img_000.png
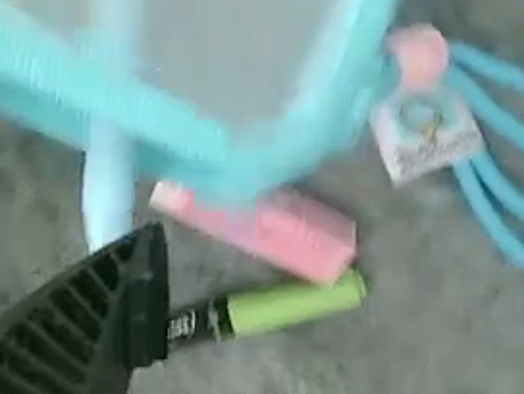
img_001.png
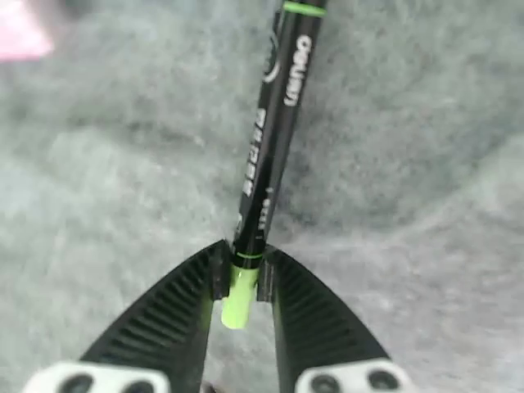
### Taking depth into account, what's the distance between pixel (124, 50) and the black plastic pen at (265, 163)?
50 mm.

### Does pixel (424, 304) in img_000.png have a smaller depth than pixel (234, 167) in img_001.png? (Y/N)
N.

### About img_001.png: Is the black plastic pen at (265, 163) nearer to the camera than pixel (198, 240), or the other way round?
The black plastic pen at (265, 163).

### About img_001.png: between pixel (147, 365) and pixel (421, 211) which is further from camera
Pixel (421, 211).

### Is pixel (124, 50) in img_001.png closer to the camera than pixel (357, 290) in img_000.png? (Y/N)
Y.

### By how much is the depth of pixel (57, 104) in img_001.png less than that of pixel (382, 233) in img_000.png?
156 mm.

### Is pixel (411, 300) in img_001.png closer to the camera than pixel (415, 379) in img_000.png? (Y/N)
Y.

